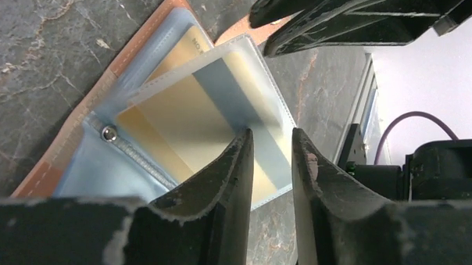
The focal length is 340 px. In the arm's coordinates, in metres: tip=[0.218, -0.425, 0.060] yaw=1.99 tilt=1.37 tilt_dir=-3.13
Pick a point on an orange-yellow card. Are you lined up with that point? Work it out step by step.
Orange-yellow card: pixel (173, 124)
Spot straight below the gripper: (270, 136)
Offset right in the picture ≈ -0.028 m
Offset up in the picture ≈ 0.004 m
Picture right, in the arm's axes = (cos(yaw), sin(yaw)) = (cos(1.99), sin(1.99)) = (-0.407, 0.913)
Picture up, in the arm's axes = (-sin(yaw), cos(yaw)) = (-0.913, -0.407)
Move = offset right × picture right + offset up × picture up = -0.028 × (-0.407, 0.913) + 0.004 × (-0.913, -0.407) = (0.008, -0.027) m
New position = tip + move = (0.218, -0.425) + (0.008, -0.027) = (0.226, -0.452) m
Length of the move = √(0.008² + (-0.027)²) = 0.028 m
Lined up (within 0.02 m)? 0.028 ≥ 0.02, so no
